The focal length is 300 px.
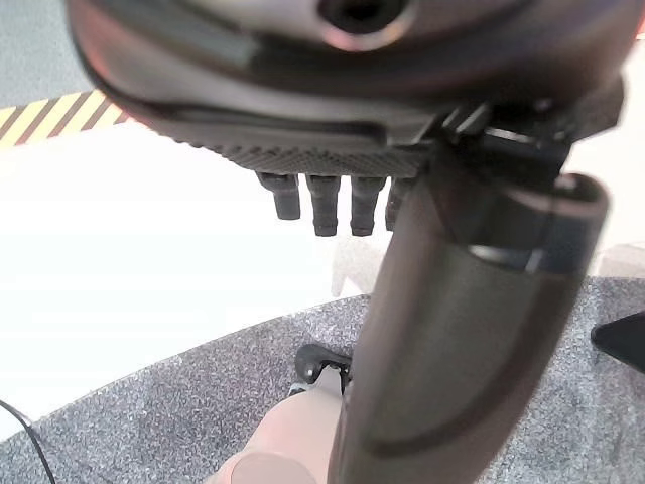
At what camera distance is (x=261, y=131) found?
6.1 cm

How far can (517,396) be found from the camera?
63 mm

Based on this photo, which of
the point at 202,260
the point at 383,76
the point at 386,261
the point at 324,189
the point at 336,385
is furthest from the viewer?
the point at 202,260

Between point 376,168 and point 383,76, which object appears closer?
point 383,76

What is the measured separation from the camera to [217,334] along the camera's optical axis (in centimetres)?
51.2

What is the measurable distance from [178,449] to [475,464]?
0.563m

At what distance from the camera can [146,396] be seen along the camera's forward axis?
491mm

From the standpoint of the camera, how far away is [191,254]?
0.528 meters

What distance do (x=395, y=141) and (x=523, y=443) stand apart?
0.645 meters

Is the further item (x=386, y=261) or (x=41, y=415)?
(x=41, y=415)

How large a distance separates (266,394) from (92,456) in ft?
0.921

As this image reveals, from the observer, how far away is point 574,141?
0.191 ft

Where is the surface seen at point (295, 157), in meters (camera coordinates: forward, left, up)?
(0.075, 0.010, 0.024)

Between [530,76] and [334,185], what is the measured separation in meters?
0.117

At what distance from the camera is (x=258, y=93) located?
5.2cm

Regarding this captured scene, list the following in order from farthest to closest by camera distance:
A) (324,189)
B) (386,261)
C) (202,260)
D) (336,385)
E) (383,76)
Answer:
(202,260), (336,385), (324,189), (386,261), (383,76)

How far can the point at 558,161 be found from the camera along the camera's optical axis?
58mm

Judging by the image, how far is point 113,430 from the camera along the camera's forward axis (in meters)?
0.481

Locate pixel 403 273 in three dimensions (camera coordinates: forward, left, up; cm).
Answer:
(6.3, -1.4, -0.4)

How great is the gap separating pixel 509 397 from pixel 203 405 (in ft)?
1.784

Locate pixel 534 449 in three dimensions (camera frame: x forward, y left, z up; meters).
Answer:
(0.514, -0.339, -0.330)

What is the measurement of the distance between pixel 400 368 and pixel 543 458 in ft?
2.124

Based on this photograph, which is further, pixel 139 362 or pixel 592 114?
pixel 139 362
